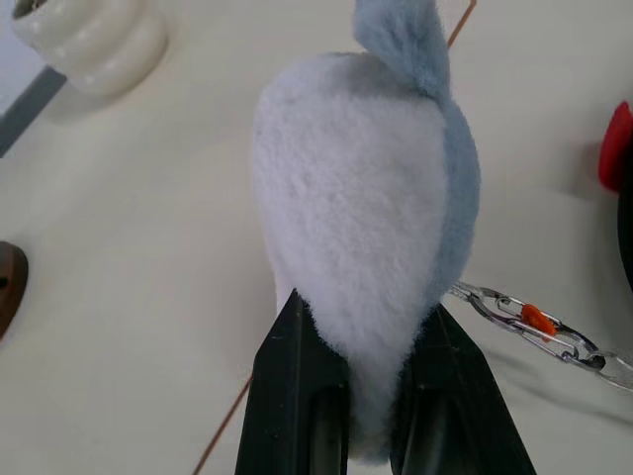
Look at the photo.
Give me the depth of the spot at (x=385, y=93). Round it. 7 cm or so.
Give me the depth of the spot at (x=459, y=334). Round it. 6 cm or so.
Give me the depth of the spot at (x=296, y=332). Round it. 6 cm or so.
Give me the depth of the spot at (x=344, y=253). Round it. 6 cm or so.
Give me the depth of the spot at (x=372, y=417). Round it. 6 cm or so.
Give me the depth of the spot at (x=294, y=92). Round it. 7 cm or so.
